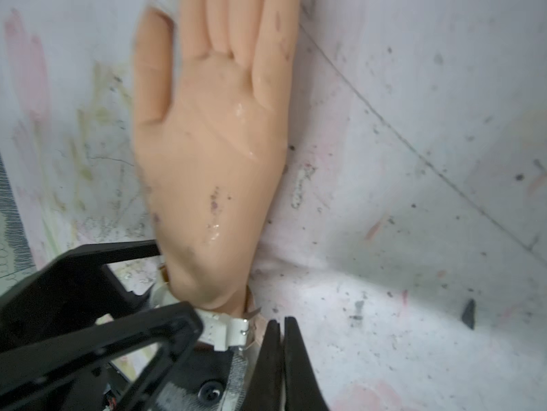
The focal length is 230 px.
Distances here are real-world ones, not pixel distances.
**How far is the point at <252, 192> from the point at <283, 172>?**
27 millimetres.

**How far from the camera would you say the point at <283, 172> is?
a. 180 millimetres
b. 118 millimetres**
b

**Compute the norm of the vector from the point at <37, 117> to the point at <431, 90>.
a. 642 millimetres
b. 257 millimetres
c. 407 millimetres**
c

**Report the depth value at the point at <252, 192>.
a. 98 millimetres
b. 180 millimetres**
a

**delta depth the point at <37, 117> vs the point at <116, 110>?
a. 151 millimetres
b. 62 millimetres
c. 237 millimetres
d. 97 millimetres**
d

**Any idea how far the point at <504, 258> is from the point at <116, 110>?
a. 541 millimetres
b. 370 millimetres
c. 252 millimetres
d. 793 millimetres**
c

